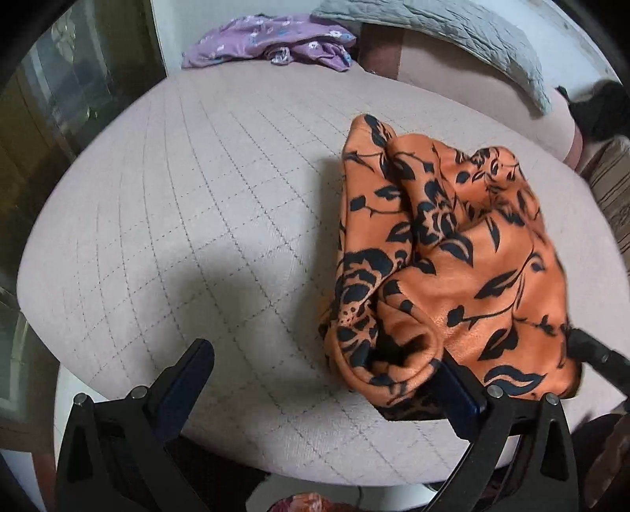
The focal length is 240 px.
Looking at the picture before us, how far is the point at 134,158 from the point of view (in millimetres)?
240

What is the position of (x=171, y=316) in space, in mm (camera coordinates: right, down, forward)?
(-102, 32, 150)

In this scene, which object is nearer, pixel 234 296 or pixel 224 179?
pixel 234 296

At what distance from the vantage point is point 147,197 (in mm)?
201

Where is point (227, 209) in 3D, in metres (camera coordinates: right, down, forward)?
(-0.074, -0.053, 0.195)

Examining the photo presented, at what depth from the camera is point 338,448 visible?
121mm

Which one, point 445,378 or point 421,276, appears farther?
point 421,276

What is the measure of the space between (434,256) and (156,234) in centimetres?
21.5

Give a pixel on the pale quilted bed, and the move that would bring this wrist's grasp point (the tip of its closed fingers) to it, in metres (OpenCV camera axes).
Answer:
(196, 196), offset (-0.111, -0.105, 0.072)

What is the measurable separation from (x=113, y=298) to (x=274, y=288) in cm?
14.2

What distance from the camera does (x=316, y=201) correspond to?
0.205 meters

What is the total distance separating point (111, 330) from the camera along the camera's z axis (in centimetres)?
13.9

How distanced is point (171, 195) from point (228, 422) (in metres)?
0.207

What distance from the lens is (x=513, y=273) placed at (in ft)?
0.363

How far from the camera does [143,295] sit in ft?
0.508

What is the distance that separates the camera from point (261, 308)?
158 mm

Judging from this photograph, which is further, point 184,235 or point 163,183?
point 163,183

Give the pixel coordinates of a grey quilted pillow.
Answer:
(452, 28)

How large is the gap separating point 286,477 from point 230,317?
0.378 feet

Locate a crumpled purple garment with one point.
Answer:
(272,39)
